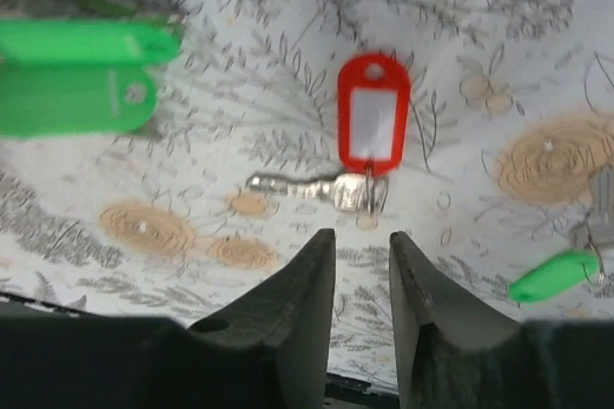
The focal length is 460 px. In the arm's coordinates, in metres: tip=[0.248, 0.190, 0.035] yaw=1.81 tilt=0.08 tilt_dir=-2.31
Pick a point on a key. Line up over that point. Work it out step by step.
Key: pixel (344, 192)
Going straight down, the gripper lands at: (365, 176)
Gap right in the picture: about -0.007 m
Gap up in the picture: about -0.010 m
Picture right, in the arm's axes = (cos(yaw), sin(yaw)) = (cos(1.81), sin(1.81)) = (-0.237, 0.972)
Picture up, in the arm's axes = (-sin(yaw), cos(yaw)) = (-0.972, -0.237)
Move = gap right * picture right + gap up * picture up = -0.007 * (-0.237, 0.972) + (-0.010) * (-0.972, -0.237) = (0.011, -0.004) m
Target = tip + move = (0.248, 0.190) + (0.011, -0.004) = (0.259, 0.186) m
Length of the move = sqrt(0.011^2 + (-0.004)^2) = 0.012 m
Lined up before moving (within 0.02 m)? 0.012 < 0.02, so yes
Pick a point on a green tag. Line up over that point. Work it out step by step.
Green tag: pixel (31, 101)
Going straight down, the gripper lands at: (365, 176)
Gap right in the picture: about -0.088 m
Gap up in the picture: about 0.048 m
Picture right, in the arm's axes = (cos(yaw), sin(yaw)) = (cos(1.81), sin(1.81)) = (-0.237, 0.972)
Picture up, in the arm's axes = (-sin(yaw), cos(yaw)) = (-0.972, -0.237)
Move = gap right * picture right + gap up * picture up = -0.088 * (-0.237, 0.972) + 0.048 * (-0.972, -0.237) = (-0.026, -0.097) m
Target = tip + move = (0.248, 0.190) + (-0.026, -0.097) = (0.222, 0.093) m
Length of the move = sqrt((-0.026)^2 + (-0.097)^2) = 0.100 m
Lined up before moving (within 0.02 m)? 0.100 >= 0.02, so no
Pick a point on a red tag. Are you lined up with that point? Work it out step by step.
Red tag: pixel (374, 81)
Going straight down, the gripper lands at: (365, 176)
Gap right in the picture: about 0.003 m
Gap up in the picture: about 0.042 m
Picture right, in the arm's axes = (cos(yaw), sin(yaw)) = (cos(1.81), sin(1.81)) = (-0.237, 0.972)
Picture up, in the arm's axes = (-sin(yaw), cos(yaw)) = (-0.972, -0.237)
Move = gap right * picture right + gap up * picture up = 0.003 * (-0.237, 0.972) + 0.042 * (-0.972, -0.237) = (-0.042, -0.007) m
Target = tip + move = (0.248, 0.190) + (-0.042, -0.007) = (0.206, 0.183) m
Length of the move = sqrt((-0.042)^2 + (-0.007)^2) = 0.043 m
Lined up (within 0.02 m)? 0.043 >= 0.02, so no
